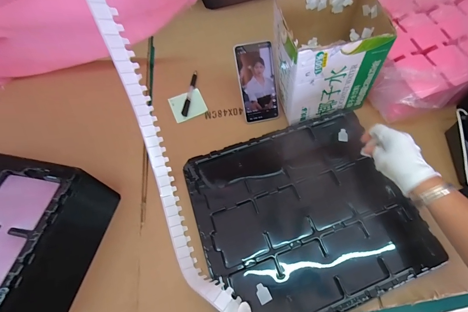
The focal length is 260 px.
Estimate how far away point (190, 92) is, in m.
0.62
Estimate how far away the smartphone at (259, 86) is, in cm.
55.6
